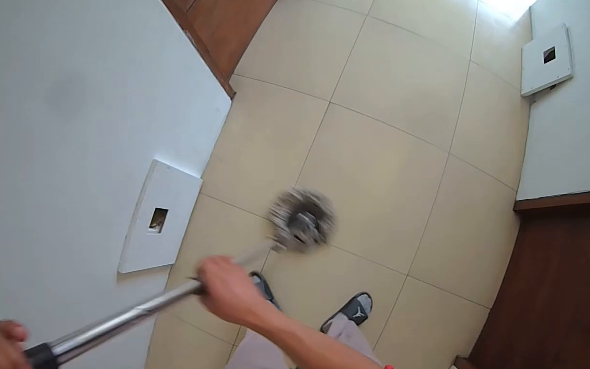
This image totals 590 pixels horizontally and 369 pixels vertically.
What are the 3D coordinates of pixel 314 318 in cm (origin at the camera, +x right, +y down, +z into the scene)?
(7.9, 54.2, 111.8)

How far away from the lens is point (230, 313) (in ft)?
1.30

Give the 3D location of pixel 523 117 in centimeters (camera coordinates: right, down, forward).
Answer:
(121.9, -42.7, 123.3)

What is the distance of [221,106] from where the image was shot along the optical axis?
4.117ft

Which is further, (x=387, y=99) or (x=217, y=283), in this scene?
(x=387, y=99)

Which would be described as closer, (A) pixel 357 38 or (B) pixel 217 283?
(B) pixel 217 283

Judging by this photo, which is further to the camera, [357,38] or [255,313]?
[357,38]

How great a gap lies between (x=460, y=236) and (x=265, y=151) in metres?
0.93

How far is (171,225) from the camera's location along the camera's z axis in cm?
111.2

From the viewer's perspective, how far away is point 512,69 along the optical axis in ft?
4.21

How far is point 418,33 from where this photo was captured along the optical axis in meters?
1.35

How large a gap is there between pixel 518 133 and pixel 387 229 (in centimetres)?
92.0

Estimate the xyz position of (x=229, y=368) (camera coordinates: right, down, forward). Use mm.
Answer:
(-165, 443, 609)

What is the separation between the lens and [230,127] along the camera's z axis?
4.291ft

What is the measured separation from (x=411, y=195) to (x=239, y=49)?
40.38 inches

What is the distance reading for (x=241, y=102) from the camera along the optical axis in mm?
1321

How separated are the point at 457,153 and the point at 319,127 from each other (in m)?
0.64

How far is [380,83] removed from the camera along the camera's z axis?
4.195 feet

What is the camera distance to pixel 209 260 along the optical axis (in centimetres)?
46.6

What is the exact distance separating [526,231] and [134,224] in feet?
5.15

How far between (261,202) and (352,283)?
505 millimetres
